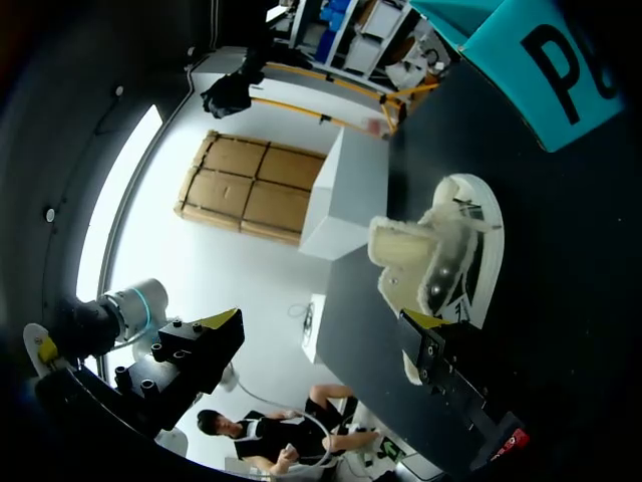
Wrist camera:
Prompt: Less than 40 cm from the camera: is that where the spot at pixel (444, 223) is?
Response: yes

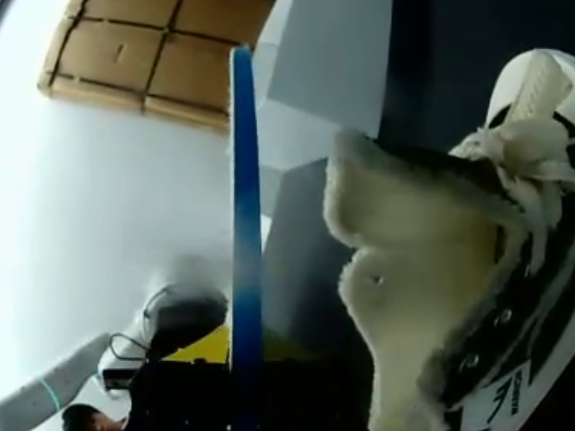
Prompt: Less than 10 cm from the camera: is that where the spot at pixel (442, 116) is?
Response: no

